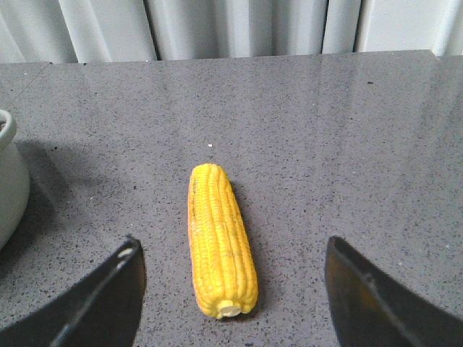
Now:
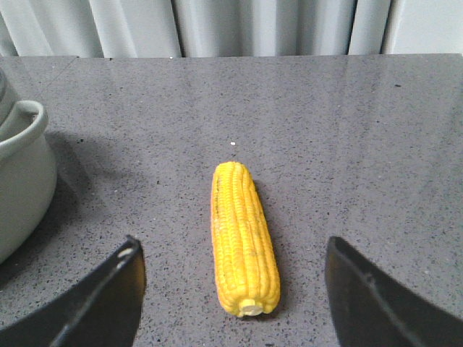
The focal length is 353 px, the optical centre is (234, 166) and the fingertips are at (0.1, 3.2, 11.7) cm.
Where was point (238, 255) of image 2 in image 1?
[214, 257]
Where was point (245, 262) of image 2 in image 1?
[222, 264]
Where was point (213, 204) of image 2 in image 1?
[190, 207]
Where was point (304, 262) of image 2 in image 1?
[282, 260]
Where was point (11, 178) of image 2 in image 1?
out of view
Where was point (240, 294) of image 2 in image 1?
[217, 296]
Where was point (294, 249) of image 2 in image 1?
[272, 248]
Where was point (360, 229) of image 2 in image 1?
[336, 225]
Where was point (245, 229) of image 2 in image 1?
[222, 230]
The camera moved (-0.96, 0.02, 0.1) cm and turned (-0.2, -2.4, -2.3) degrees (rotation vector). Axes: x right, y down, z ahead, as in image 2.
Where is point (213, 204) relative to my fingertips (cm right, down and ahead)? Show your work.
Same point in image 1: (190, 207)
Lens distortion: small
Without the rotation = (190, 207) rotated by (0.2, 2.4, 2.3) degrees = (203, 204)
Shift in x = 203 - 213 = -10 px
Pixels from centre = 203 - 234 = -31 px
Depth = (focal length * move right - pixels from centre * move ahead) / shift = (353 * (-0.96) - (-31) * 0.1) / (-10) = (-338.88 - (-3.1)) / (-10) = -335.78 / (-10) = 33.6 cm
Right of the camera = (x - centre x) * depth / focal length = (213 - 234) * 33.6 / 353 = -2.0 cm
Down from the camera = (y - centre y) * depth / focal length = (204 - 166) * 33.6 / 353 = 3.6 cm
Offset = (right, down, depth) - fingertips = (-2.0, 3.6, 33.6) - (0.1, 3.2, 11.7) = (-2.1, 0.4, 21.9) cm
Is that point where the fingertips would close? no
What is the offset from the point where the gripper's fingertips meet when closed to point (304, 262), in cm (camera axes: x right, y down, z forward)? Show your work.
Same point in image 1: (282, 260)
Lens distortion: small
Without the rotation = (282, 260) rotated by (0.2, 2.4, 2.3) degrees = (293, 261)
Shift in x = 293 - 304 = -11 px
Pixels from centre = 293 - 234 = 59 px
Depth = (focal length * move right - pixels from centre * move ahead) / shift = (353 * (-0.96) - 59 * 0.1) / (-11) = (-338.88 - 5.9) / (-11) = -344.78 / (-11) = 31.3 cm
Right of the camera = (x - centre x) * depth / focal length = (304 - 234) * 31.3 / 353 = 6.2 cm
Down from the camera = (y - centre y) * depth / focal length = (262 - 166) * 31.3 / 353 = 8.5 cm
Offset = (right, down, depth) - fingertips = (6.2, 8.5, 31.3) - (0.1, 3.2, 11.7) = (6.1, 5.3, 19.6) cm
Is that point where the fingertips would close? no
